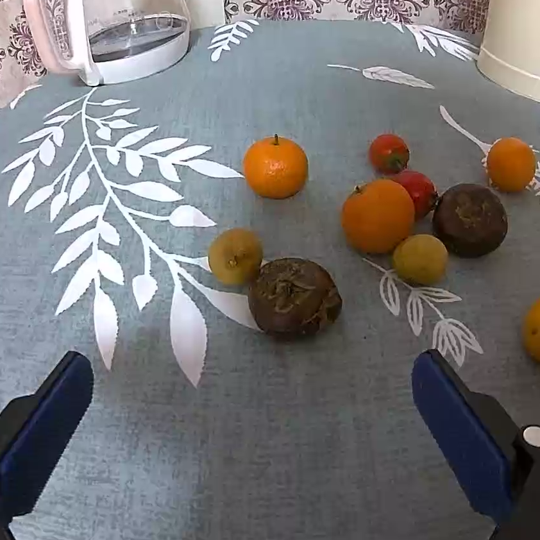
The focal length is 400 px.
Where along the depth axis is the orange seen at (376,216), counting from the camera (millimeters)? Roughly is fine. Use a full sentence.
The camera sees the orange seen at (376,216) at a depth of 190 mm.
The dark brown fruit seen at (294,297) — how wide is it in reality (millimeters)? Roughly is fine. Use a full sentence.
For the dark brown fruit seen at (294,297), the width is 40 mm.
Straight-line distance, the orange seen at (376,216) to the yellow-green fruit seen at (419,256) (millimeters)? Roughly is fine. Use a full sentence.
A straight line from the orange seen at (376,216) to the yellow-green fruit seen at (419,256) would be 30 mm long.
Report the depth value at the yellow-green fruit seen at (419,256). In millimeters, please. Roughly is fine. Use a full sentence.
In this image, the depth of the yellow-green fruit seen at (419,256) is roughly 181 mm.
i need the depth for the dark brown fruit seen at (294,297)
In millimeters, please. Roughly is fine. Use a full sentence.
From the viewpoint of this photo, the dark brown fruit seen at (294,297) is 166 mm away.
